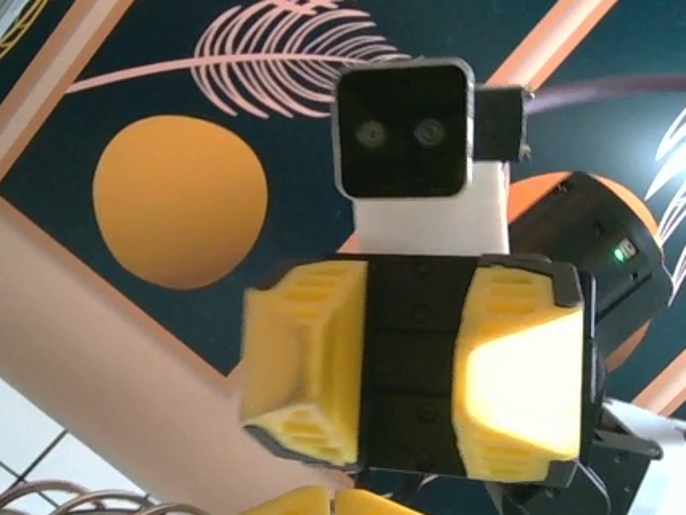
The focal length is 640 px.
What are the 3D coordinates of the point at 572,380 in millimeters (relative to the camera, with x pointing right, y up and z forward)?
(49, -26, 136)

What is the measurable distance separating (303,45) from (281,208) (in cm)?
15.9

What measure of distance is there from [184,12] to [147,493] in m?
0.470

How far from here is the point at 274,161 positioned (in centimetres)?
64.4

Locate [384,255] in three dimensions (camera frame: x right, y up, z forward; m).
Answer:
(0.013, 0.001, 0.206)

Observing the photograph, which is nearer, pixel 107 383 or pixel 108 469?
pixel 108 469

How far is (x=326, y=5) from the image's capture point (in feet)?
2.034

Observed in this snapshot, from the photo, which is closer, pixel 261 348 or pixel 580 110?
pixel 261 348

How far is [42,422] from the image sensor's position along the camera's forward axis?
576mm

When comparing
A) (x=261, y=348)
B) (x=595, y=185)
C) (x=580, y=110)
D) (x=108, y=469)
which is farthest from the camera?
(x=580, y=110)

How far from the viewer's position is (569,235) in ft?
0.872

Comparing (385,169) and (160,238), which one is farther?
(160,238)

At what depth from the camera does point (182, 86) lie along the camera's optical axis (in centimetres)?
63.0

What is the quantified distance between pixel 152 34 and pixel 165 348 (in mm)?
317

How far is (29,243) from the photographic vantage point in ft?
2.137

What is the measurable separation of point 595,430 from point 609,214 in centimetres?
10.3

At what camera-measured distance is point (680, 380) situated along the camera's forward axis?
0.692 meters

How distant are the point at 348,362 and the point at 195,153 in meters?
0.515

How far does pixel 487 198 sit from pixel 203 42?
0.492 metres

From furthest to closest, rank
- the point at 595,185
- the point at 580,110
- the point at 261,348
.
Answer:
the point at 580,110, the point at 595,185, the point at 261,348

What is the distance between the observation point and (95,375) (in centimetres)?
67.4

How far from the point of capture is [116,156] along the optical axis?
0.640 meters

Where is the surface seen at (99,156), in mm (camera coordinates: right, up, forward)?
(-247, 101, 639)
